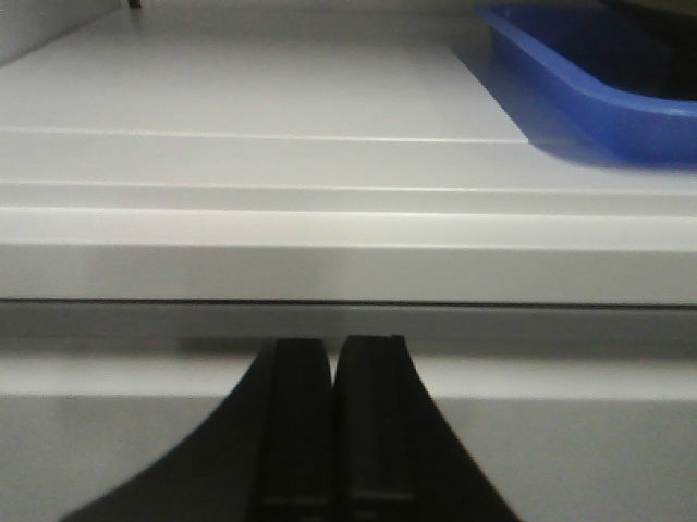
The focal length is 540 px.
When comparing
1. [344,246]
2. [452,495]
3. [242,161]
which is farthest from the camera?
[242,161]

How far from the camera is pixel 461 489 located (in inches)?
2.74

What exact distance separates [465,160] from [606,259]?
0.068 meters

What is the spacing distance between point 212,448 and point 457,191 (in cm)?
14.5

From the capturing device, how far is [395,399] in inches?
3.51

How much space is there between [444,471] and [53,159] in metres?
0.198

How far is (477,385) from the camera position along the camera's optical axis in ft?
0.721

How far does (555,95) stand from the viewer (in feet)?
0.866

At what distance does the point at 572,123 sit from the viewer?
26.0 cm

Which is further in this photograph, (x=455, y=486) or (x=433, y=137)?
(x=433, y=137)

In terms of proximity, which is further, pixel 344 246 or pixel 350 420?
pixel 344 246

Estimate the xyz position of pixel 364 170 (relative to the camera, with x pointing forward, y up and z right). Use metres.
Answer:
(0.213, 0.026, 0.011)

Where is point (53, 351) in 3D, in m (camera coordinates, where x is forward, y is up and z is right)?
(0.211, -0.045, -0.110)

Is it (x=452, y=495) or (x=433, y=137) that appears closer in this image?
(x=452, y=495)

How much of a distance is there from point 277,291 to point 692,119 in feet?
0.546

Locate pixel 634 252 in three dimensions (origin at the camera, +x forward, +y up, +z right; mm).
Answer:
(182, -5, 100)

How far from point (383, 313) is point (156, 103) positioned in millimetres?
173

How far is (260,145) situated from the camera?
23.5cm

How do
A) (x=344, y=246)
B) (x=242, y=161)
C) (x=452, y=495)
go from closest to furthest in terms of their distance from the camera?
(x=452, y=495) < (x=344, y=246) < (x=242, y=161)

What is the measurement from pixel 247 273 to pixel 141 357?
7.0cm

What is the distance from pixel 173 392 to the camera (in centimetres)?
21.9

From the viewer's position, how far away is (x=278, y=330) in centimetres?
19.8

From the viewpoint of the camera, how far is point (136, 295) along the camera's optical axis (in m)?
0.185
